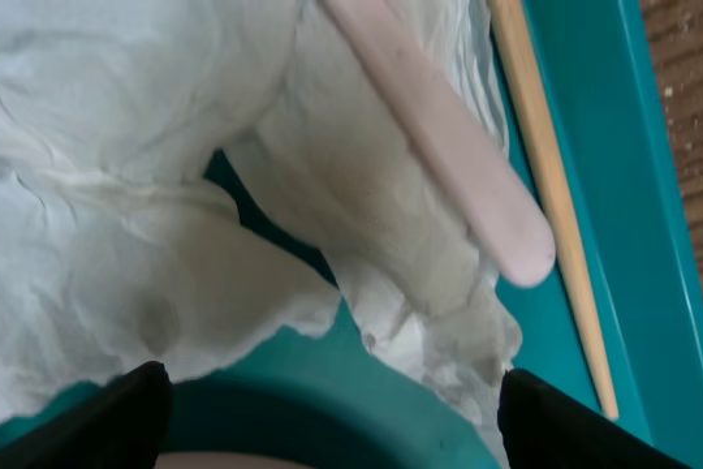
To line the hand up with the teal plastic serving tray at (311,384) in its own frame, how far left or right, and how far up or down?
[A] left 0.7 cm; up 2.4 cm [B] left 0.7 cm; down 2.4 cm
[B] left 0.7 cm; down 2.4 cm
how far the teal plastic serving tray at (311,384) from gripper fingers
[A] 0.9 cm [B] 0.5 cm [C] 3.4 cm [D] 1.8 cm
[C] 3.4 cm
